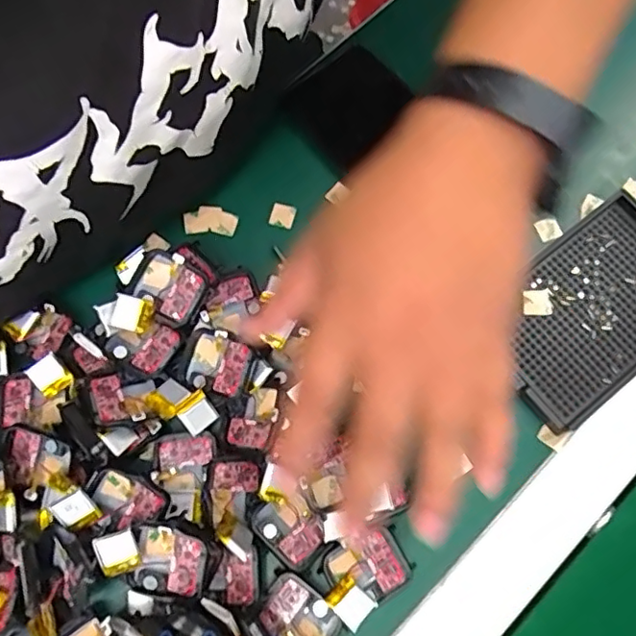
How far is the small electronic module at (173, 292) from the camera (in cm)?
34.9
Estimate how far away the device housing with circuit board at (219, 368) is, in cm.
34.1
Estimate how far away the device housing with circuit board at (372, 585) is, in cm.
31.8
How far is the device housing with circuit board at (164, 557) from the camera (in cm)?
30.2
